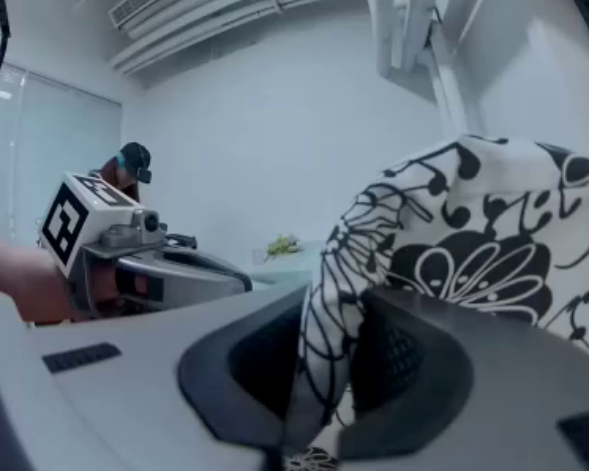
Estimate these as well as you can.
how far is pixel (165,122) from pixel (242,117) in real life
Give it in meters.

1.008

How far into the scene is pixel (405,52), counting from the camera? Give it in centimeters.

116.8

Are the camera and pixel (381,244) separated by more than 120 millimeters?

No

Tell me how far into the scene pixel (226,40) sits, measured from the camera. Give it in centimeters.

185.9

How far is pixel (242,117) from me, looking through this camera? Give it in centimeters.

195.5

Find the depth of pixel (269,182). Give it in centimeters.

198.6

